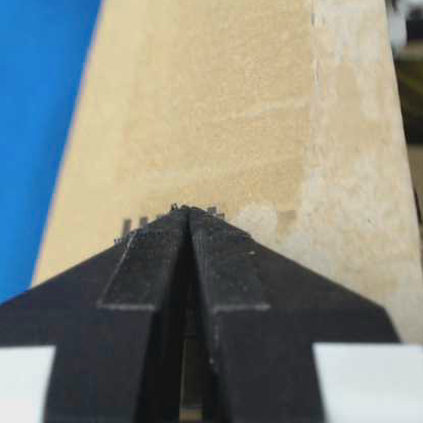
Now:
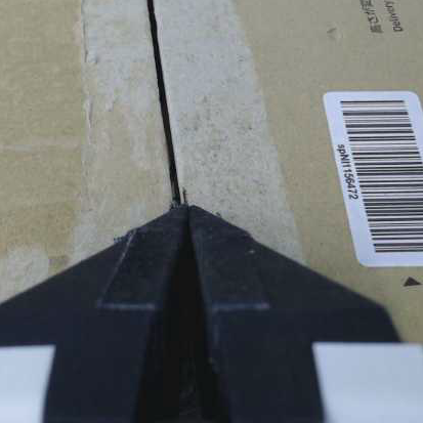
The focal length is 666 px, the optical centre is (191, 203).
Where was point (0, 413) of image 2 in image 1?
on the gripper
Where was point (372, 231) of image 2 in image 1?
out of view
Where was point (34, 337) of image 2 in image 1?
on the gripper
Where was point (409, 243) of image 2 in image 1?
out of view
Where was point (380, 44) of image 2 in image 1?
out of view
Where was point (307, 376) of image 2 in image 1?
on the gripper
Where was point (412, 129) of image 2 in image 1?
out of view
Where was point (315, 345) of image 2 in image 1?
on the gripper
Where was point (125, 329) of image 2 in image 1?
on the gripper
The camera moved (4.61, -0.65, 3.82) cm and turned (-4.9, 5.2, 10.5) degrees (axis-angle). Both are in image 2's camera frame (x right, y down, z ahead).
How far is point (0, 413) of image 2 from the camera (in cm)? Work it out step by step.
Same point in image 1: it moves with the camera, so can't triangulate
Depth by eye: about 7.7 cm
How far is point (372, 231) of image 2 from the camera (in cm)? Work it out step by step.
Same point in image 1: out of view, so can't triangulate
Depth by eye: about 17.0 cm
